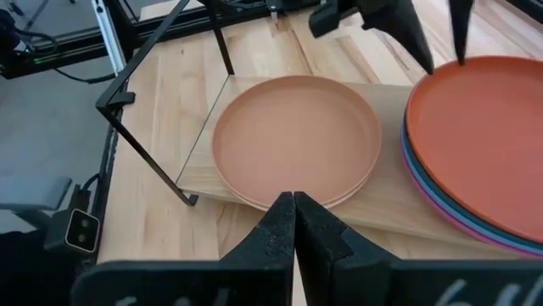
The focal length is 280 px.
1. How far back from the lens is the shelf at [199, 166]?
32.5 cm
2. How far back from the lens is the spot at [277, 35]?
53.7 cm
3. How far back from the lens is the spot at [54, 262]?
30.3 cm
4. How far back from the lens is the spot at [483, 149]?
25.0 cm
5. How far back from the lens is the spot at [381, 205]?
26.7 cm
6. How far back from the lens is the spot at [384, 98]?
34.8 cm
